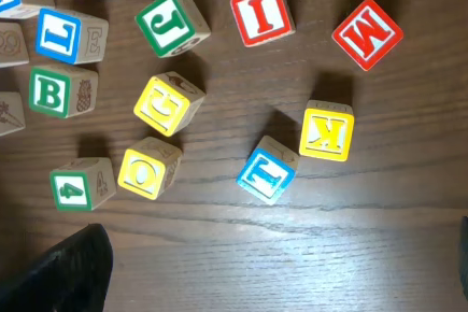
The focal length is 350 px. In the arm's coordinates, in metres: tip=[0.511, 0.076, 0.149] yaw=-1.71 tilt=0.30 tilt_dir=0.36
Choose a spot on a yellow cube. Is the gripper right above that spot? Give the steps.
Yellow cube: at (329, 118)
Spot straight below the gripper: (306, 139)
Gap right in the picture ≈ 0.013 m
Gap up in the picture ≈ 0.014 m
Picture right, in the arm's axes = (cos(yaw), sin(yaw)) = (cos(-1.71), sin(-1.71)) = (-0.139, -0.990)
Picture up, in the arm's axes = (-sin(yaw), cos(yaw)) = (0.990, -0.139)
Move = gap right × picture right + gap up × picture up = 0.013 × (-0.139, -0.990) + 0.014 × (0.990, -0.139) = (0.012, -0.015) m
New position = tip + move = (0.511, 0.076) + (0.012, -0.015) = (0.523, 0.061) m
Length of the move = √(0.012² + (-0.015)²) = 0.019 m
Lined up (within 0.02 m)? 0.019 < 0.02, so yes
